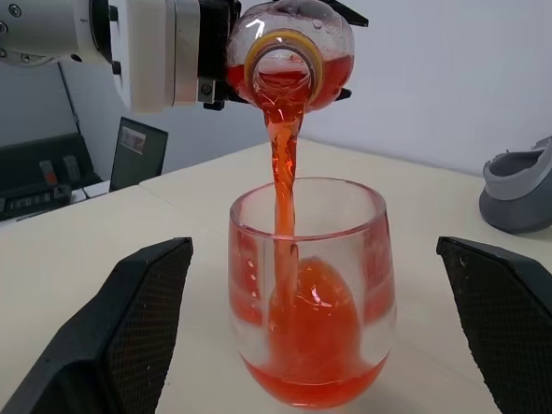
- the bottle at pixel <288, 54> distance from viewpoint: 15.5 cm.
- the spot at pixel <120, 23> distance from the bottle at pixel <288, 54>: 7.1 cm.
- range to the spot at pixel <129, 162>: 94.8 cm.
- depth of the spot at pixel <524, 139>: 53.2 cm.
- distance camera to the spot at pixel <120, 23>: 15.3 cm.
